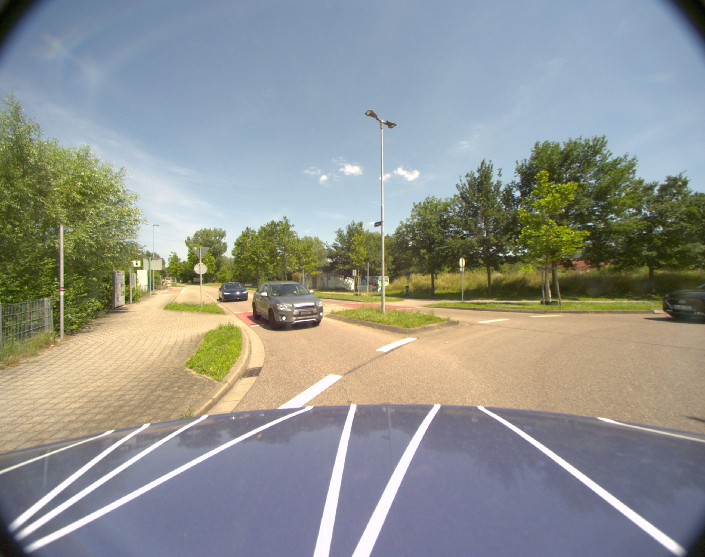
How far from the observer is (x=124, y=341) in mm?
6998

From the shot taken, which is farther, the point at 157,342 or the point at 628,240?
the point at 628,240

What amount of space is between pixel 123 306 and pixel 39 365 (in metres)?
12.6

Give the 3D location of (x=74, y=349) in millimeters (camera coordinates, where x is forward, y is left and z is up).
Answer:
(6099, 6879, -1669)

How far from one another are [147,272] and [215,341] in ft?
106

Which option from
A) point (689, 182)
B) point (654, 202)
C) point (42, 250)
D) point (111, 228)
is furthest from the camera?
point (654, 202)

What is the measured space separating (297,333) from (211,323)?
181 inches

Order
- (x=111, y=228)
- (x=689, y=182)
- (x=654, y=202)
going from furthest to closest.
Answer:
1. (x=654, y=202)
2. (x=689, y=182)
3. (x=111, y=228)

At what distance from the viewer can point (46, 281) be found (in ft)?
23.5

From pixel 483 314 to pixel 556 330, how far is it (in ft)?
15.3

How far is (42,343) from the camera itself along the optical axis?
560 cm

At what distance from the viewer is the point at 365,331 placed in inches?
328

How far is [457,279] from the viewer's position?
2988 centimetres

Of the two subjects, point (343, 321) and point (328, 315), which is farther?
point (328, 315)

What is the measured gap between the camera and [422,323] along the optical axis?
8.32 metres

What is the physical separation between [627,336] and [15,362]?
1413 cm

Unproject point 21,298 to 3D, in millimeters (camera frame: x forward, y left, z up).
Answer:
(6201, 8339, -435)

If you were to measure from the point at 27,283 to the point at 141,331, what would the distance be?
3019 millimetres

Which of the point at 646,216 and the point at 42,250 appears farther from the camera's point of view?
the point at 646,216

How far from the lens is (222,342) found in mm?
6158

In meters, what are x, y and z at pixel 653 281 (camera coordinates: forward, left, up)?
(20.54, -24.85, -0.01)

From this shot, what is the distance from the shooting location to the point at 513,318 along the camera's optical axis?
11.0 m

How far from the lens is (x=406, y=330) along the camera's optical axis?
7.48 meters
